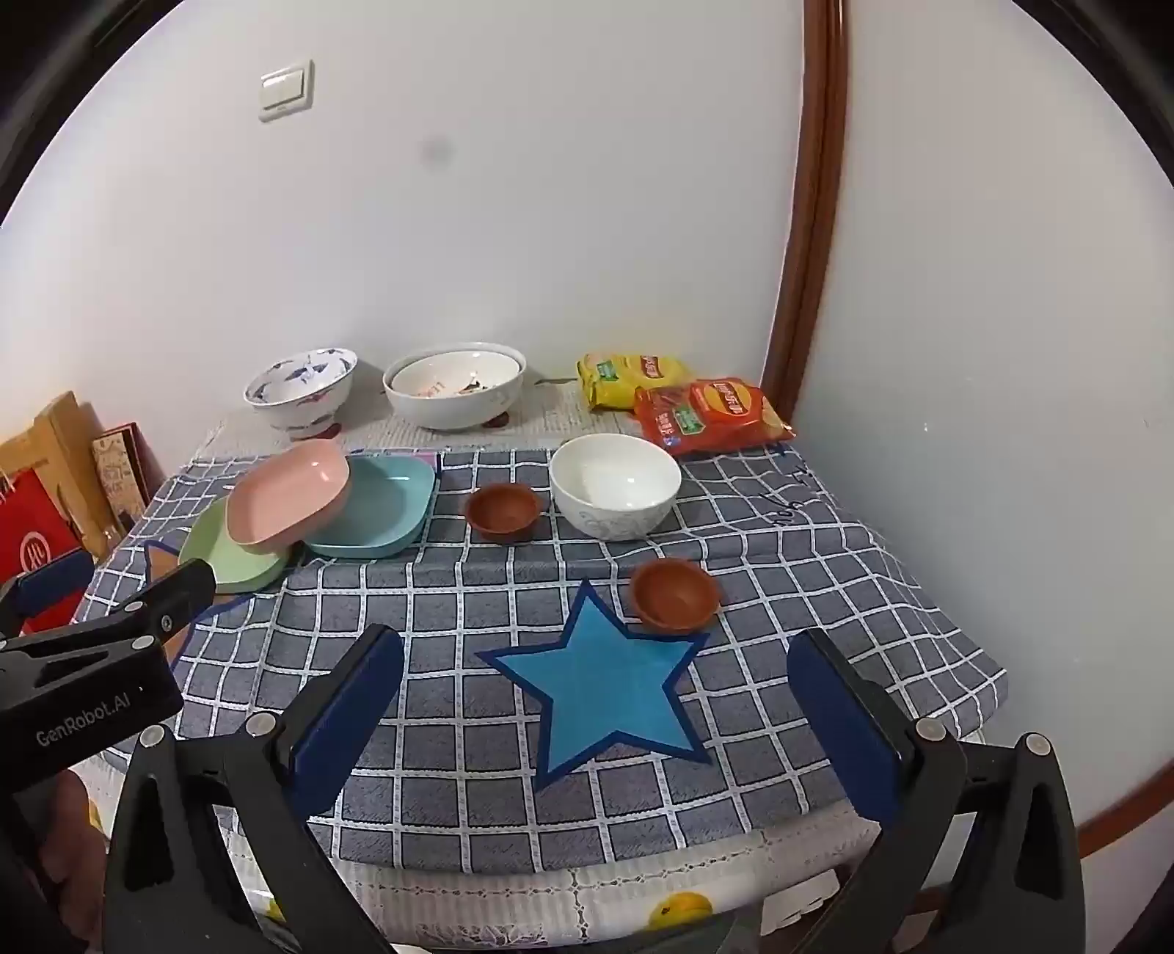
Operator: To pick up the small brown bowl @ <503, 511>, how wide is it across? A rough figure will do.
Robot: approx. 7 cm
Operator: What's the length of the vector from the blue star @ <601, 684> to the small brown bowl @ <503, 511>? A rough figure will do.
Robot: approx. 20 cm
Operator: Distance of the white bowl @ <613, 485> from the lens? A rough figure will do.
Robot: approx. 46 cm
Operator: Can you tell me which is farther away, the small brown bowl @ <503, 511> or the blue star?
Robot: the small brown bowl
